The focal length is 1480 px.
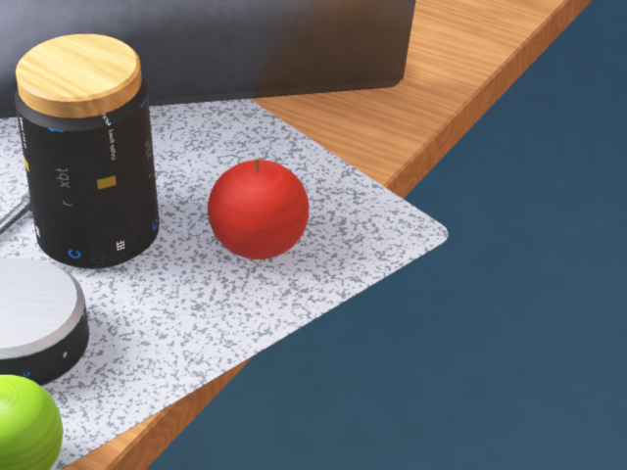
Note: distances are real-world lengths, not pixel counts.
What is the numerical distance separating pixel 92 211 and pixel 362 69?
26.2 cm

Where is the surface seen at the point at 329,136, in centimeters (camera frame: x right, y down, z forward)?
(1.1, -6.9, 102.7)

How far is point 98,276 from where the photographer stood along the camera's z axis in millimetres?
910

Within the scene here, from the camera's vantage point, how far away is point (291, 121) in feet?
3.417

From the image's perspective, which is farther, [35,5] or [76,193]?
[35,5]

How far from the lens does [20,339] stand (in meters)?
0.815

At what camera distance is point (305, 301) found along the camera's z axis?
0.892 metres

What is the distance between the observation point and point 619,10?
2472 millimetres

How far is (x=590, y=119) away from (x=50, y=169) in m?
1.476

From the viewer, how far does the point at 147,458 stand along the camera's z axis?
0.822 m

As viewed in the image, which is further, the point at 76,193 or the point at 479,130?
the point at 479,130

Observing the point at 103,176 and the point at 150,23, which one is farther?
the point at 150,23

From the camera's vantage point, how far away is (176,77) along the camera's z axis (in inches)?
40.65

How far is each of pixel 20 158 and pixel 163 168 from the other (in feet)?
0.327

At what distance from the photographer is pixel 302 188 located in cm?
90.6

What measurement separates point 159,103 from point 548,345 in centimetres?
90.9

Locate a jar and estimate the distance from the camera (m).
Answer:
(87,150), 0.852 m

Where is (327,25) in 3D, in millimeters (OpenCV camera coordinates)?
(10, -142, 1005)
